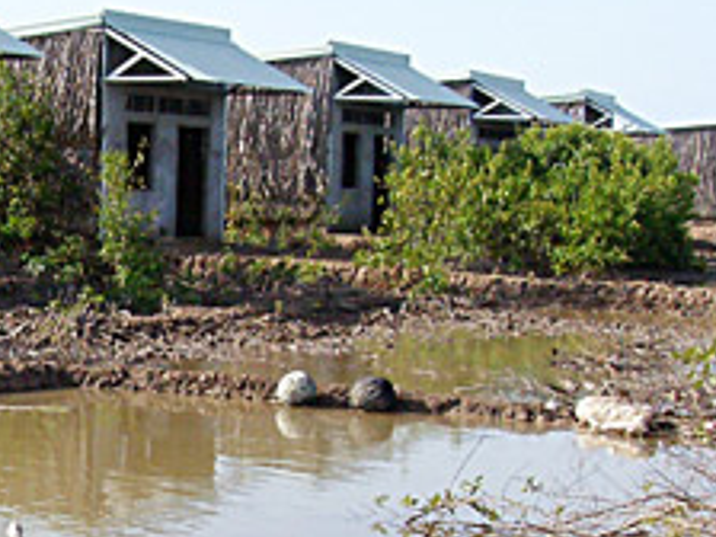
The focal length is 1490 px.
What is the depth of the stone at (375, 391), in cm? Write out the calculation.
Edges: (348, 395), (397, 396)
Physical size ≈ 39.8 cm
Apparent size = √((397 - 348)² + (396 - 395)²) = 49 px
Distance from the camera = focal length × physical size / apparent size = 1490 × 39.8 / 49 = 1210.2 cm
